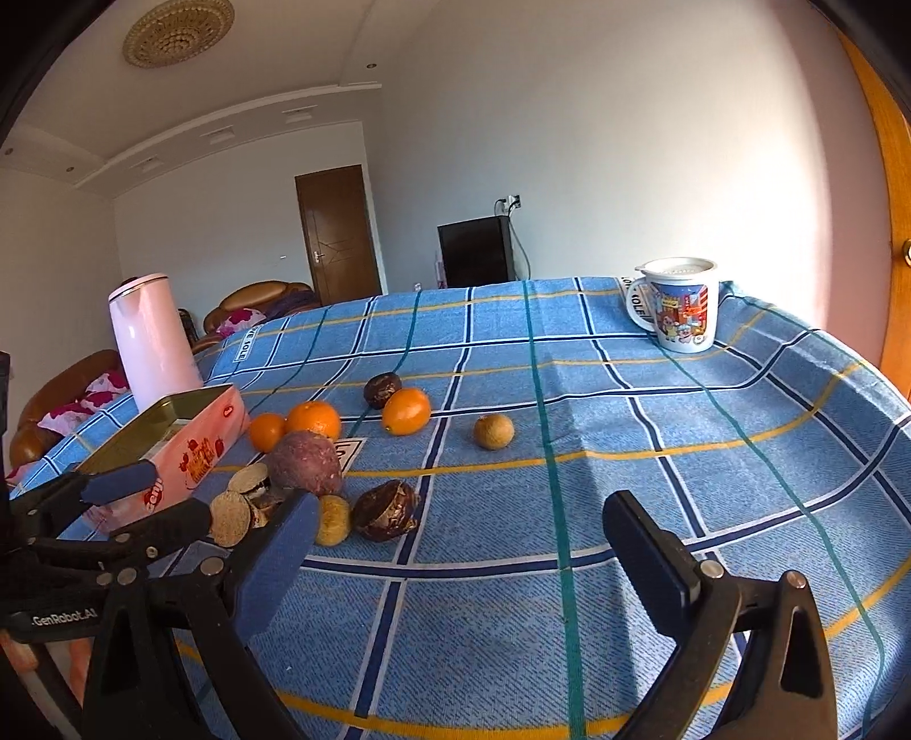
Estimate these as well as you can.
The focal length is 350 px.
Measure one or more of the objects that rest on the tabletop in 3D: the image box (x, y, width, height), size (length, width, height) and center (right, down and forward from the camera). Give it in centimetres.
- dark brown wrinkled fruit: [351, 480, 67, 62], [3.4, 2.4, 2.9], [-3.6, 7.5, 16.3] cm

